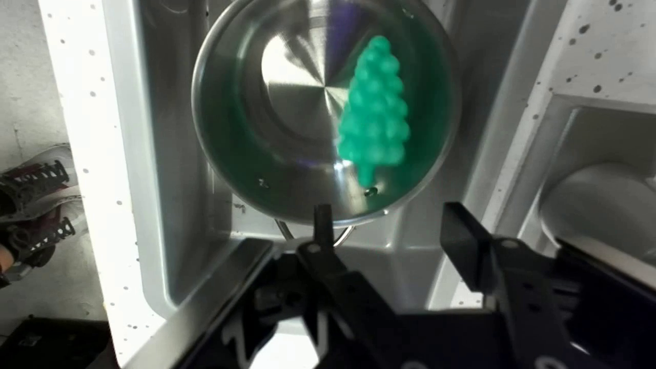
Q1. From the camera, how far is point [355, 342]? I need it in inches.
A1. 3.1 inches.

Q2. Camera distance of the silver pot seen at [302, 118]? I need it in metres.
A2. 0.231 metres.

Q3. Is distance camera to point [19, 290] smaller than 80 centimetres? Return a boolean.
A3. False

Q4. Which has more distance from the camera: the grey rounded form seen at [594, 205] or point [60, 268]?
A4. Point [60, 268].

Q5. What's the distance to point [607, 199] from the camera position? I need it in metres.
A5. 0.149 metres.

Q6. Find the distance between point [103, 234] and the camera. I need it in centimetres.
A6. 21.0 centimetres.

